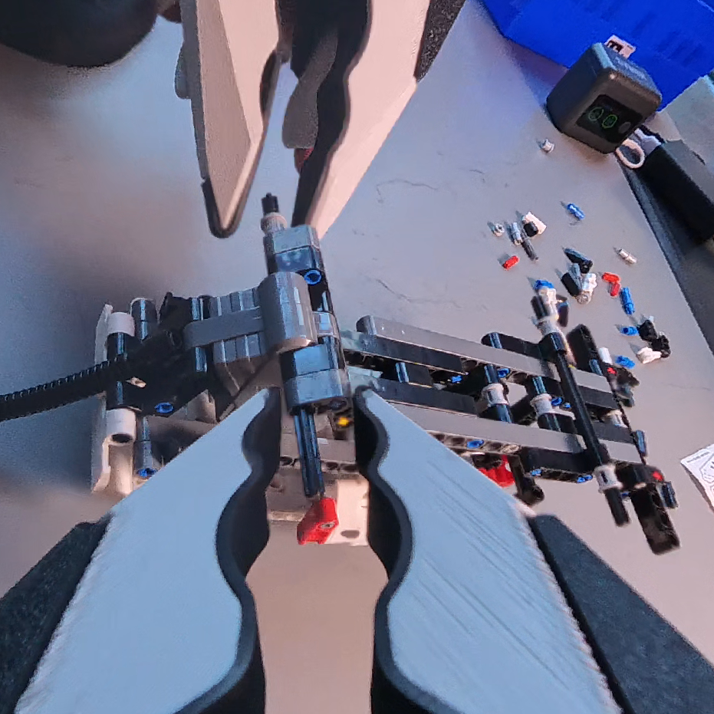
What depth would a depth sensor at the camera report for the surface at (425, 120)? 18.7 inches
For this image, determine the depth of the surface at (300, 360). 5.7 inches
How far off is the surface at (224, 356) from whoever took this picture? 6.0 inches
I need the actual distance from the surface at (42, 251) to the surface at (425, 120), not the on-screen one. 12.4 inches
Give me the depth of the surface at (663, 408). 16.5 inches
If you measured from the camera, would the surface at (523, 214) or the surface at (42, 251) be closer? the surface at (42, 251)
